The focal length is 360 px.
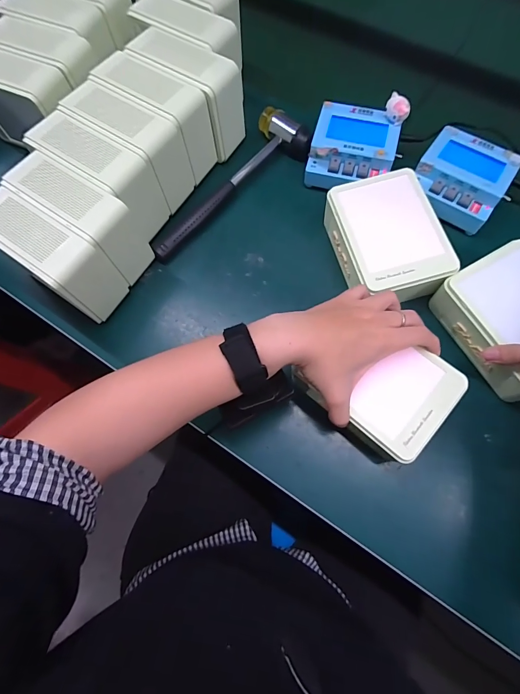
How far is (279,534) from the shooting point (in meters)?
0.593

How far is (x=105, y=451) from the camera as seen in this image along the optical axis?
264mm

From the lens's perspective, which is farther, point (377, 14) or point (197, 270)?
point (377, 14)

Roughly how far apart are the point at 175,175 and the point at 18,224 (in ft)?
0.593

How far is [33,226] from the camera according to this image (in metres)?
0.354

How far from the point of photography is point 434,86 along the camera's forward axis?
1.730ft

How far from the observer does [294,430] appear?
0.395 meters

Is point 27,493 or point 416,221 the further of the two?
point 416,221

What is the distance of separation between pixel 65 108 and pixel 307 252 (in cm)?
32.0

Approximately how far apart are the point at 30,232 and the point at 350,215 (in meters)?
0.331

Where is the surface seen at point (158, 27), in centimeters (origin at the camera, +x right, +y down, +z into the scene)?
(-12.4, -38.8, 43.4)

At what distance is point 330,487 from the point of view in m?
0.382

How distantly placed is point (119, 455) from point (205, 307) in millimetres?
210

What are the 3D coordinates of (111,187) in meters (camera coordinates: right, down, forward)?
(-0.152, -0.164, 0.366)

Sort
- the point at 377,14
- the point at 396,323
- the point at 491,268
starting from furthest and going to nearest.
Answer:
the point at 377,14 > the point at 491,268 > the point at 396,323

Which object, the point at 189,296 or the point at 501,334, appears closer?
the point at 501,334

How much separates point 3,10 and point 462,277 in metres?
0.664

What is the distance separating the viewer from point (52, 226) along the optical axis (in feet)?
1.154

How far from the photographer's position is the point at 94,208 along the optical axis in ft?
1.168

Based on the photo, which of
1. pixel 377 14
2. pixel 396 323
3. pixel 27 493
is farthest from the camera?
pixel 377 14

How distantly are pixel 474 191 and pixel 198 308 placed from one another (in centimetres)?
34.9

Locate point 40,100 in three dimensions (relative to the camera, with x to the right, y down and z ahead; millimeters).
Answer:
(-256, -288, 416)

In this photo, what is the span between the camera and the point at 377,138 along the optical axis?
1.425 ft
